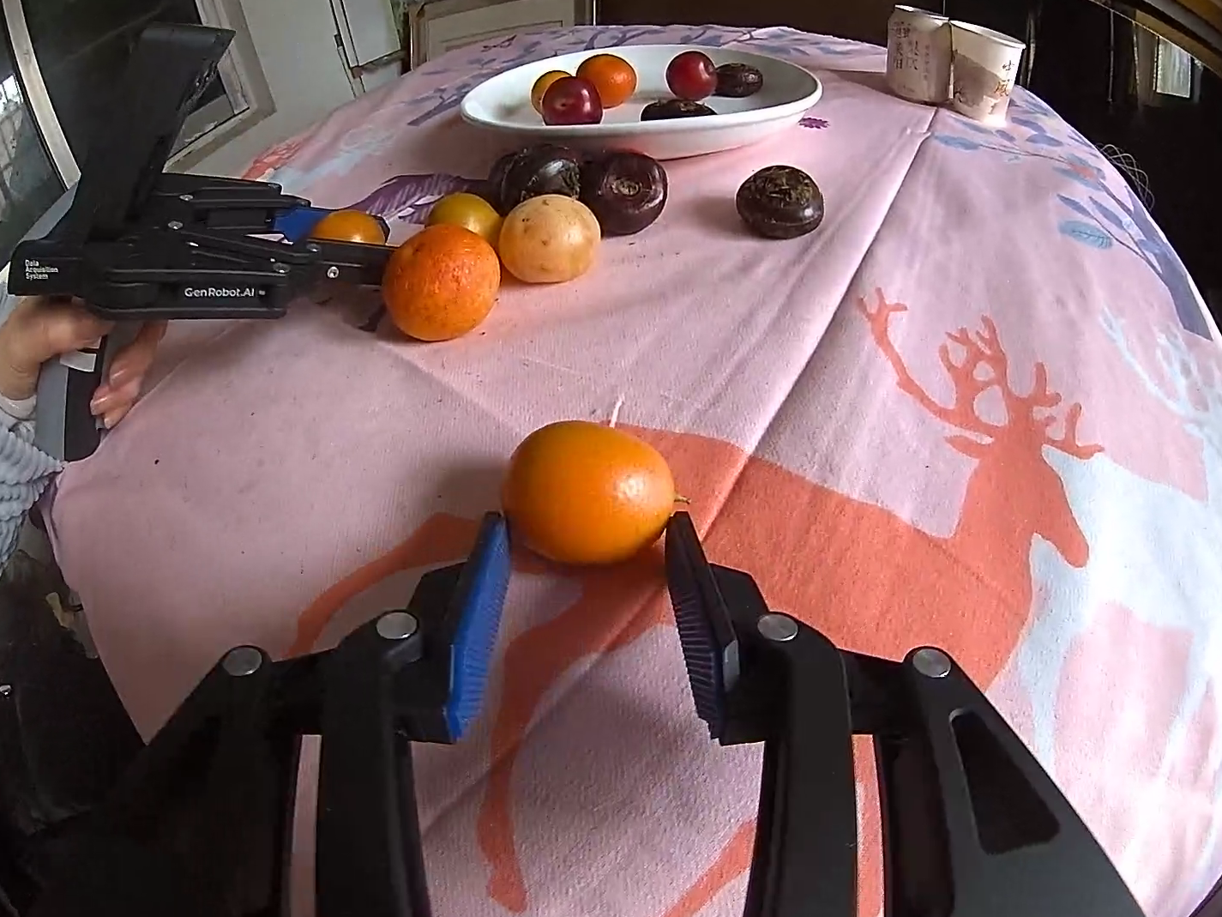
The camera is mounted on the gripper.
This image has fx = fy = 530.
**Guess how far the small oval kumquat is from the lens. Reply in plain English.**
The camera is separated from the small oval kumquat by 112 mm.

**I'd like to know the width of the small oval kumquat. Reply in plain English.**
To grasp the small oval kumquat, the gripper must open about 38 mm.

